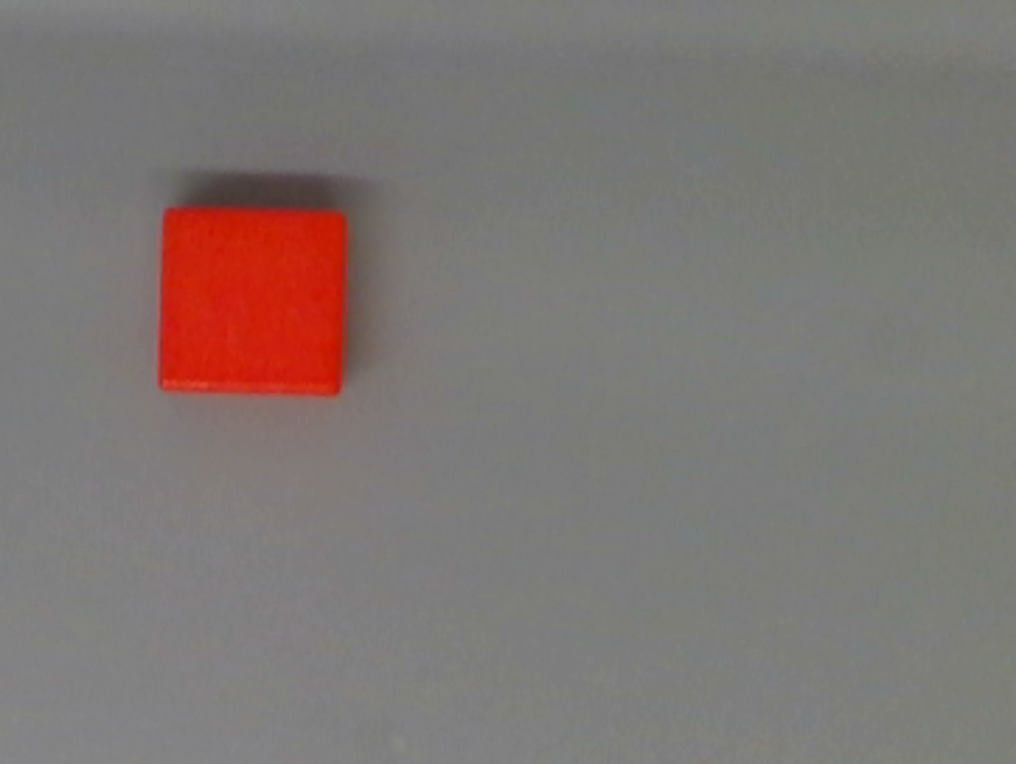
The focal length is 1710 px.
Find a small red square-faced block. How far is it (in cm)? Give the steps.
Position in the image: (254, 299)
Edges: (160, 298), (345, 303)
Span in the image = √((345 - 160)² + (303 - 298)²) = 185 px
True span ≈ 4.5 cm
Depth = focal length × true span / span in the image = 1710 × 4.5 / 185 = 41.6 cm
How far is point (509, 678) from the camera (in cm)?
43.4
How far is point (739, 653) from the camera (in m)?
0.433
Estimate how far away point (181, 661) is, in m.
0.436
